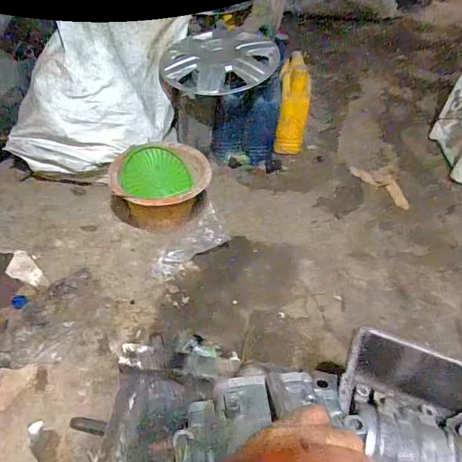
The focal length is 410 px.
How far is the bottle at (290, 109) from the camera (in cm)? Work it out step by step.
Edges: (299, 51), (289, 154)
True size ≈ 33.6 cm
Apparent size = √((299 − 289)² + (154 − 51)²) = 103 px
Distance from the camera = focal length × true size / apparent size = 410 × 33.6 / 103 = 133.7 cm
